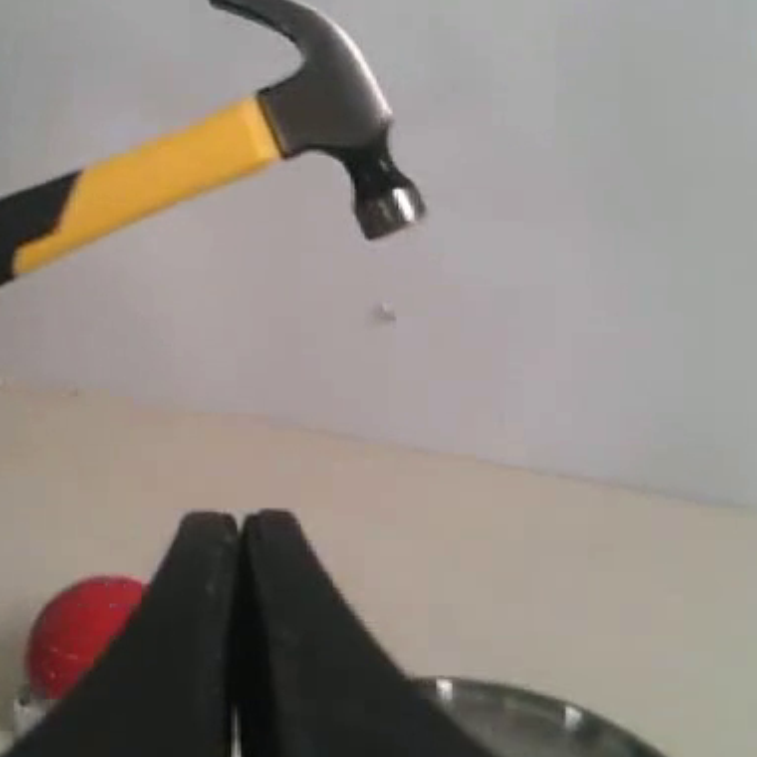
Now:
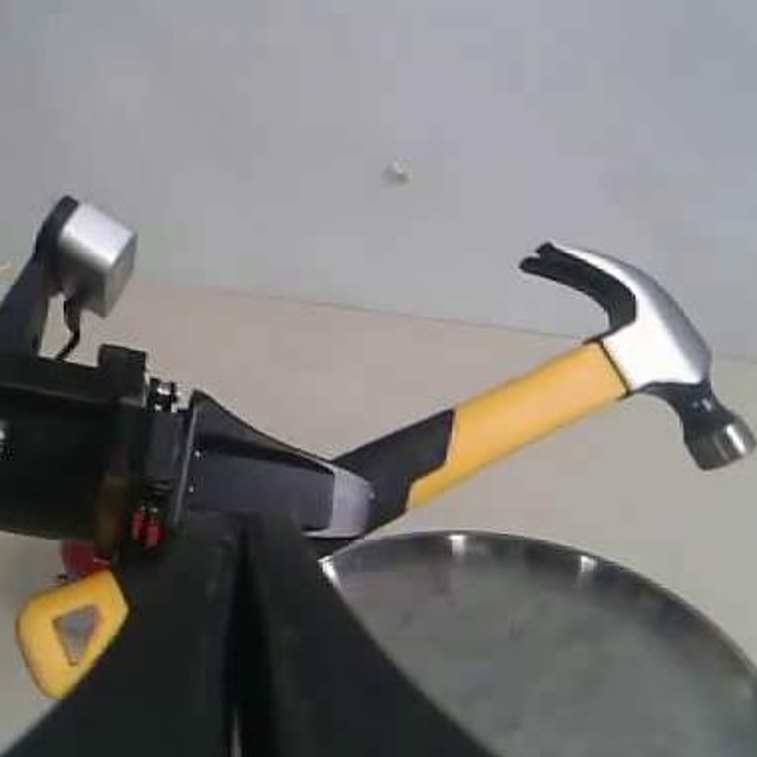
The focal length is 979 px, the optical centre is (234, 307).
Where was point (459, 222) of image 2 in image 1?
[443, 358]
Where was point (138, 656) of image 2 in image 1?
on the gripper
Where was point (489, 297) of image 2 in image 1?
[472, 431]
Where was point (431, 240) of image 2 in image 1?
[416, 373]
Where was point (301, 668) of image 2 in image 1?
on the gripper
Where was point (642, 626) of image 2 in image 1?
out of view
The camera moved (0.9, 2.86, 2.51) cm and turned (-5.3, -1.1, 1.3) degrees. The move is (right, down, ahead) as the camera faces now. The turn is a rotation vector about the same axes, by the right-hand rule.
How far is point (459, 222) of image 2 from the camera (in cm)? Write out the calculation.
Same point in image 1: (443, 358)
Lens distortion: small
Corrected for the turn = (443, 358) rotated by (5.3, 1.1, -1.3) degrees = (463, 262)
Parallax in y = 262 − 222 = 40 px
Pixels from centre = 262 − 307 = -45 px
Depth = (focal length × move down − pixels from centre × move ahead) ÷ parallax = (979 × 2.86 − (-45) × 2.51) ÷ 40 = (2799.94 − (-112.95)) ÷ 40 = 2912.89 ÷ 40 = 72.8 cm
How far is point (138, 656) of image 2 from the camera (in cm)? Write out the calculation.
Same point in image 1: it moves with the camera, so can't triangulate
Depth ≈ 8.3 cm
